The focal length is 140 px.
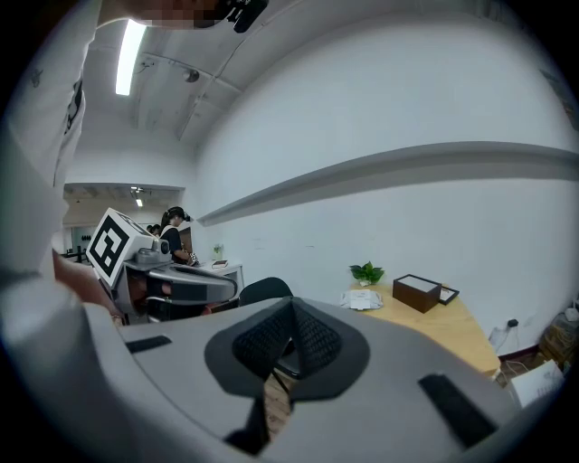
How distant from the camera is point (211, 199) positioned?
1.823 metres

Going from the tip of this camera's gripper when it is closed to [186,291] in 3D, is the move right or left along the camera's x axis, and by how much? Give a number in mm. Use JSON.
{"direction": "left", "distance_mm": 102}

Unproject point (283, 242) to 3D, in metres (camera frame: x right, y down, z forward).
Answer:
(-0.070, 0.104, 1.234)

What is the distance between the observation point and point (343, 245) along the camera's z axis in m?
0.906

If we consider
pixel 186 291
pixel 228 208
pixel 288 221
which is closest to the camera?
pixel 186 291

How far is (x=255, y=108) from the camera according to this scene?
1179mm

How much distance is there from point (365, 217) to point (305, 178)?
499mm

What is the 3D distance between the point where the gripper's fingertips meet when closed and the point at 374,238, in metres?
0.857

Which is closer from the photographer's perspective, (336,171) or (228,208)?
(336,171)

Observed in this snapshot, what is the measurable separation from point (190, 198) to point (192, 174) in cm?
53.6

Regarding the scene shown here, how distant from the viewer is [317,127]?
0.792 meters

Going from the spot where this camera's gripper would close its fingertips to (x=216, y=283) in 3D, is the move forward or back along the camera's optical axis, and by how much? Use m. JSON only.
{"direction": "forward", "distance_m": 0.033}

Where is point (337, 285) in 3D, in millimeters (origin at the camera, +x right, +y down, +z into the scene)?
(344, 398, 940)

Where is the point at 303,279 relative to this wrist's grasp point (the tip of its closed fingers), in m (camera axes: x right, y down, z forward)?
(0.111, 0.361, 1.017)

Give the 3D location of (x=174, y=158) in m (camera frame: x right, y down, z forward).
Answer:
(-2.366, -1.473, 2.057)

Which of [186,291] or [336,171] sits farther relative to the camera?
[336,171]

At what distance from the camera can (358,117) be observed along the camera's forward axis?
2.048 feet

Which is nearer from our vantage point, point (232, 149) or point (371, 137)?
point (371, 137)

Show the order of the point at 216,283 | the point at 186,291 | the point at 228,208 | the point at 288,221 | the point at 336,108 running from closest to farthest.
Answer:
the point at 186,291 < the point at 216,283 < the point at 336,108 < the point at 288,221 < the point at 228,208

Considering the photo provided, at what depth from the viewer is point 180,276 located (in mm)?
122

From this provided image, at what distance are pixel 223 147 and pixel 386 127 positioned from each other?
1866 mm

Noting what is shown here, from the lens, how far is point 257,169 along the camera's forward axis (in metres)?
1.161

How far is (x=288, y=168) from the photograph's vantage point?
951 mm

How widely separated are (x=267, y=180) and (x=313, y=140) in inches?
18.91

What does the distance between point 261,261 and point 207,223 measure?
1.635 meters

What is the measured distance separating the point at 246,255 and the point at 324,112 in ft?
5.251

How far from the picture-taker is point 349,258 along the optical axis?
2.893 feet
